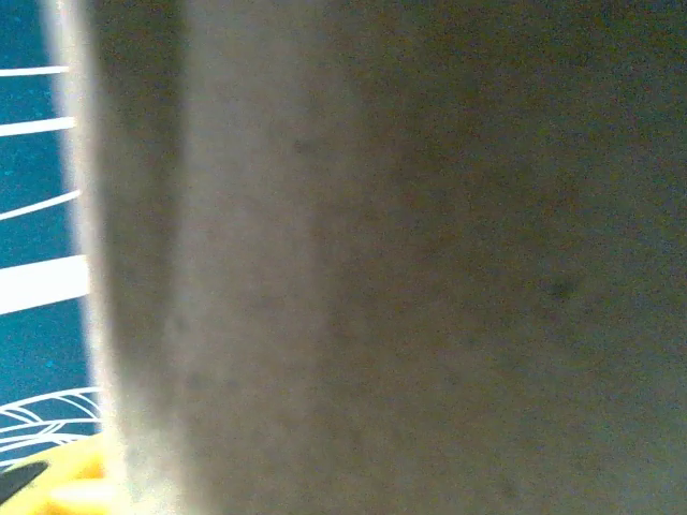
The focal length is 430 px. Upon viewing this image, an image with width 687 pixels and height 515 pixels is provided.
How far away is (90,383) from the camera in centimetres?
46.0

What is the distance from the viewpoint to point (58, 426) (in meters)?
0.44

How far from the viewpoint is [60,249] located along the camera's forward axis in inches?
17.51

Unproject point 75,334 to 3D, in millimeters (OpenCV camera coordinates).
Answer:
(-286, 80, 452)

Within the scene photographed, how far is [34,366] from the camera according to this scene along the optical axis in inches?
17.01

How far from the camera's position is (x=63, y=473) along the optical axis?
0.06 m

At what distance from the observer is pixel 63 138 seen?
0.45 m

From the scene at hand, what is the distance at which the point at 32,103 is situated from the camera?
1.418 ft

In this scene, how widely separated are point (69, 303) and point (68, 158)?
15.5cm

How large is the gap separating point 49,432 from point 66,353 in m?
0.08

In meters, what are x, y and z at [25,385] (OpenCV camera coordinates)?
(-0.322, 0.128, 0.427)

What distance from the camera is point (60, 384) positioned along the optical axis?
445 mm

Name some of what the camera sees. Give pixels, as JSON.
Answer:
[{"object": "paper box", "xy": [376, 268]}]
